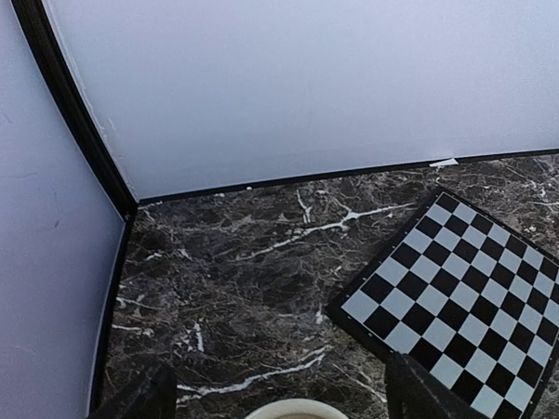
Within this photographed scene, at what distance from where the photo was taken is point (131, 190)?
1.818 feet

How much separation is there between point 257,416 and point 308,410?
3.4 centimetres

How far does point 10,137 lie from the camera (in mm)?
285

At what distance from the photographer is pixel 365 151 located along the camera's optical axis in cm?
53.3

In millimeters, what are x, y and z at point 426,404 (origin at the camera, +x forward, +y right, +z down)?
(63, 36, 48)

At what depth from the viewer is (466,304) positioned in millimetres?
331

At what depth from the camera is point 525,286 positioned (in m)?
0.328

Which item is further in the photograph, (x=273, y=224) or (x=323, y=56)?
(x=273, y=224)

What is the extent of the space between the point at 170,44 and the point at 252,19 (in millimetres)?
115

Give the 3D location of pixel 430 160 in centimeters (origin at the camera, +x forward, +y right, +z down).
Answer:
(55.3, 28.5, -9.2)

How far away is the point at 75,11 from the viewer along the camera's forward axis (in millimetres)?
311

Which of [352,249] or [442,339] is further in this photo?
[352,249]

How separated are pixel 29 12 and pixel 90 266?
38.7cm

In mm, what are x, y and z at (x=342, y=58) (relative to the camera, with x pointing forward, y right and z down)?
(411, 90, -214)

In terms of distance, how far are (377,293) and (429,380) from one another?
0.306 m

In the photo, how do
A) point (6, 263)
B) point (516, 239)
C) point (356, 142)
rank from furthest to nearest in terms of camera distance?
point (356, 142), point (516, 239), point (6, 263)

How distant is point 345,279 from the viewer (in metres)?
0.398

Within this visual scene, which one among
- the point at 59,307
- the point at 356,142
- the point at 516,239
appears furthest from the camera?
the point at 356,142

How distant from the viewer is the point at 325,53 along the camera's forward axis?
1.327 feet

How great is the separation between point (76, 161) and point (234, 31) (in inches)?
12.40

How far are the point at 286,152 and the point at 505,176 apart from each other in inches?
16.12

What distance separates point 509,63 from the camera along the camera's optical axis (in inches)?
16.13

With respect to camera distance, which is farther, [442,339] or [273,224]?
[273,224]
